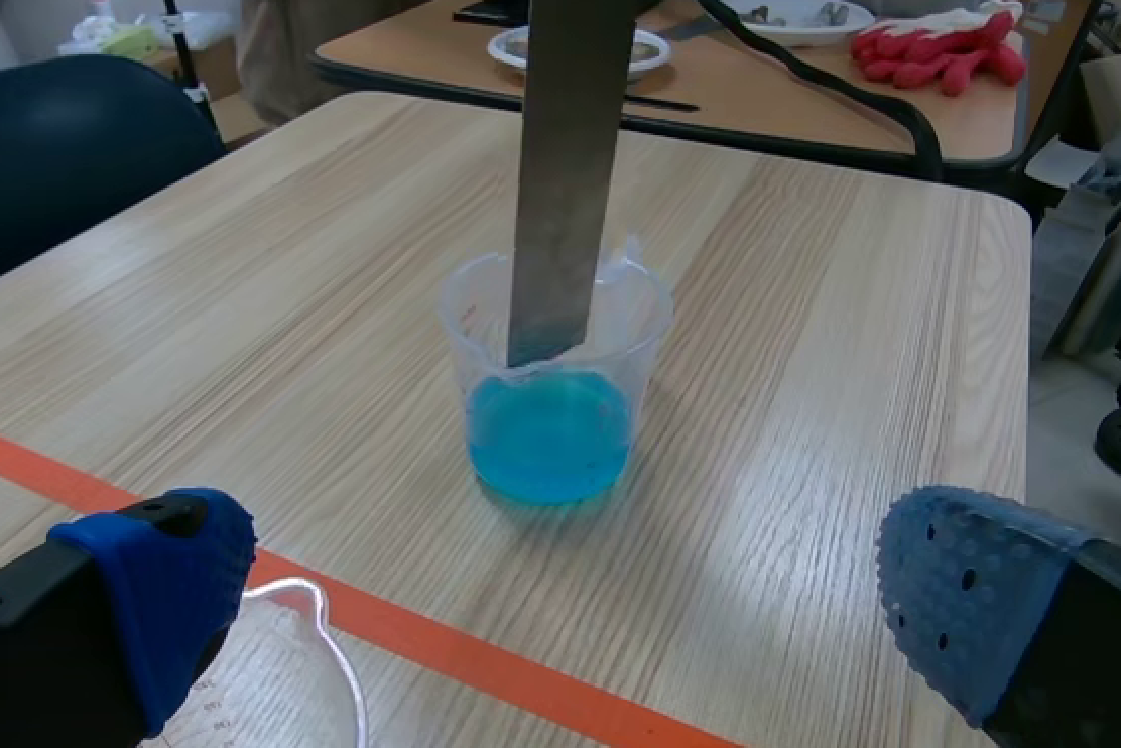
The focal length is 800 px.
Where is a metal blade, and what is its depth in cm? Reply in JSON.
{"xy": [581, 29], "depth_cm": 25.9}
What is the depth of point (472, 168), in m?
0.62
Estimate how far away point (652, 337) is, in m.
0.30
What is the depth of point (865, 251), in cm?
52.2
